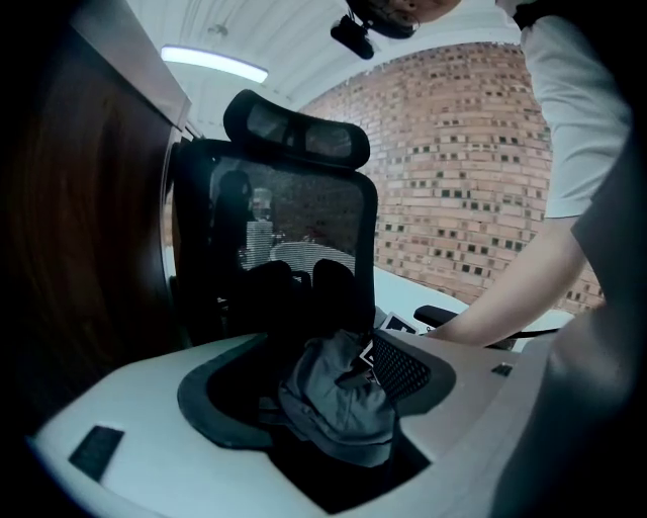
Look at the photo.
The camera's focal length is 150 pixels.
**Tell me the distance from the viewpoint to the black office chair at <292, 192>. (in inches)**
13.2 inches

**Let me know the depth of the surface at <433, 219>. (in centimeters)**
80.1 centimeters

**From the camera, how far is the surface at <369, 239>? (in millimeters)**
425 millimeters

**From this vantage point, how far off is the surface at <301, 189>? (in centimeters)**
34.4 centimeters

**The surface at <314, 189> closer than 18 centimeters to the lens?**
Nope

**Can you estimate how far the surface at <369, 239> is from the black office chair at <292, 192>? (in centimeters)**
24.5 centimeters

